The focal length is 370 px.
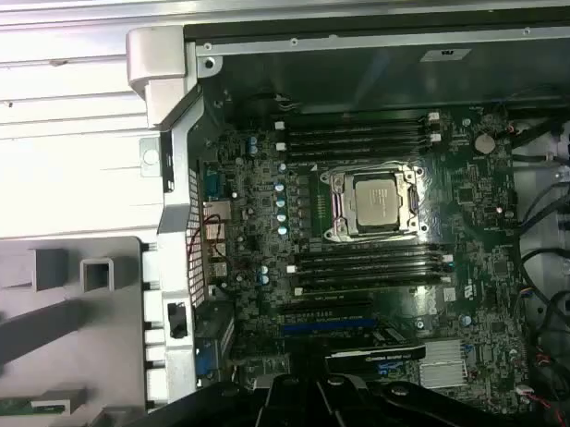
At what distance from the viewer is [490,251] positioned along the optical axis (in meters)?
0.36

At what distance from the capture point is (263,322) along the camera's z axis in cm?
35.3

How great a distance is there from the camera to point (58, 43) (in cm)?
37.8

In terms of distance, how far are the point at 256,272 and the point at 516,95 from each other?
0.993 feet

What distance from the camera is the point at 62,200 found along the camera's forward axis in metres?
0.37

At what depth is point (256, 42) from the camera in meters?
0.21

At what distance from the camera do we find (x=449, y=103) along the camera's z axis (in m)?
0.36

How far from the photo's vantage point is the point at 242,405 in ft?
0.34

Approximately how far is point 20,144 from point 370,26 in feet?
1.19

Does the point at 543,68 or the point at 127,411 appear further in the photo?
the point at 127,411

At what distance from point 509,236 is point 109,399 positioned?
431 mm

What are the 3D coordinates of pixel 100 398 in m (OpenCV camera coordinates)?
(-0.183, 0.184, 0.357)

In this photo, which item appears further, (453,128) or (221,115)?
(453,128)

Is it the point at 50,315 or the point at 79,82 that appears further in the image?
the point at 79,82

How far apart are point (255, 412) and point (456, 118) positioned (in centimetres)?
35.3

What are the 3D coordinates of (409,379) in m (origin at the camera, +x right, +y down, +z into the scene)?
(0.122, 0.162, 0.354)

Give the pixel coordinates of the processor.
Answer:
(376, 199)

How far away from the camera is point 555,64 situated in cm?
27.0
